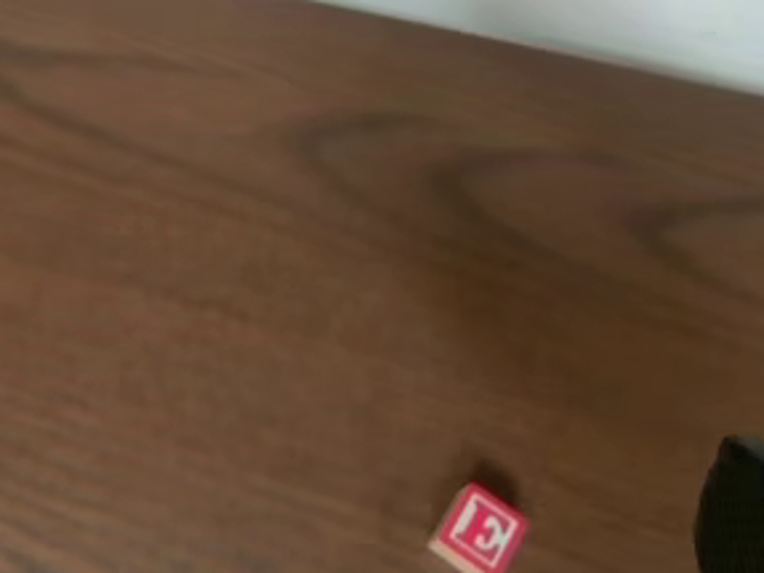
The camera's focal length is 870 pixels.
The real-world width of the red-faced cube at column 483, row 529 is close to 3.2 centimeters.
